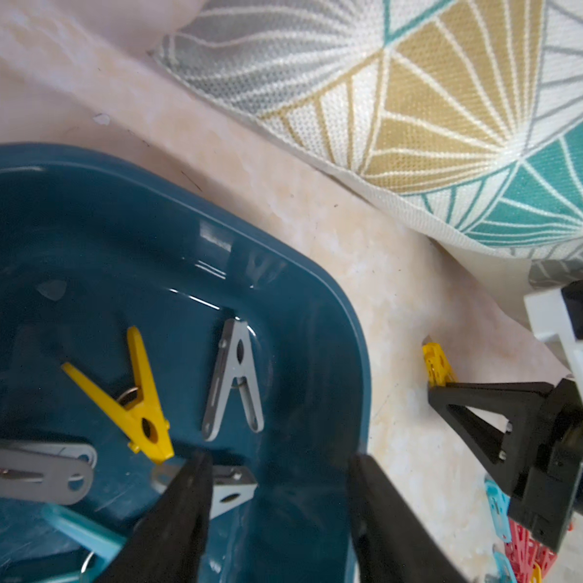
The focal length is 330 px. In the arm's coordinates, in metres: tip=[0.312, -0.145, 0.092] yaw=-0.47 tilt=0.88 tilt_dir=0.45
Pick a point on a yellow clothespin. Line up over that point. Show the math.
Yellow clothespin: pixel (138, 418)
Where the gripper would land: (182, 428)
Error right in the image: about -0.023 m
Error up in the image: about 0.008 m
Image right, in the arm's axes = (cos(yaw), sin(yaw)) = (cos(-0.47), sin(-0.47)) = (0.892, -0.453)
Image up, in the arm's axes = (-sin(yaw), cos(yaw)) = (0.453, 0.892)
Move = error right * image right + error up * image up = -0.023 * (0.892, -0.453) + 0.008 * (0.453, 0.892) = (-0.017, 0.018) m
Goal = tip + move = (0.312, -0.145) + (-0.017, 0.018) = (0.295, -0.127) m
Length of the move = sqrt((-0.017)^2 + 0.018^2) = 0.025 m
Lined up to begin with (within 0.02 m)? 0.025 >= 0.02, so no
